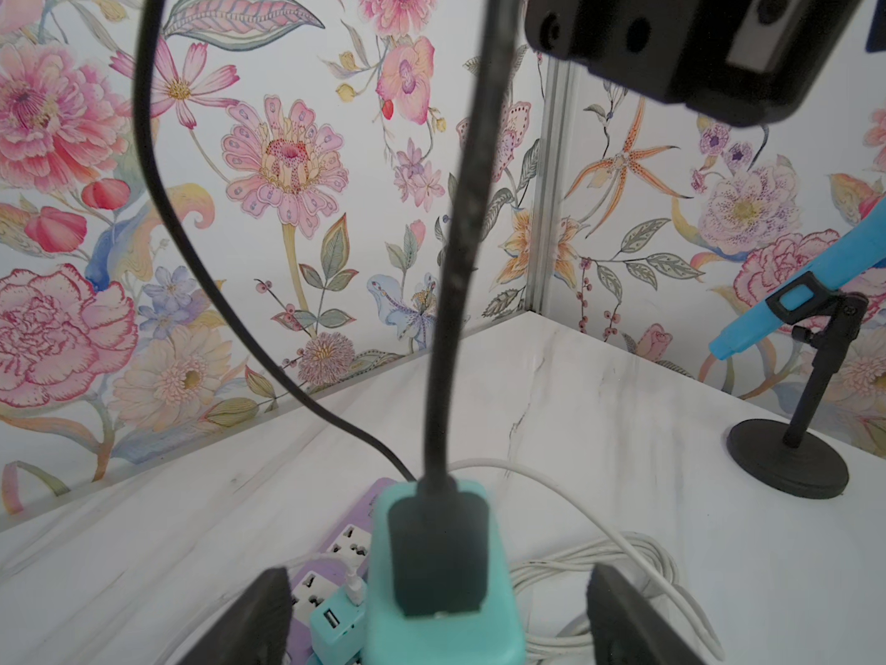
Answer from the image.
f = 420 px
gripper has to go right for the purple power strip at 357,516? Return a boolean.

false

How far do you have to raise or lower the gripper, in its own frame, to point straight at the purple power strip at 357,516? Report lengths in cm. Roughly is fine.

23 cm down

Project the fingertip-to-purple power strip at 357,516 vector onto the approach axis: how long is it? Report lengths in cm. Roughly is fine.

roughly 24 cm

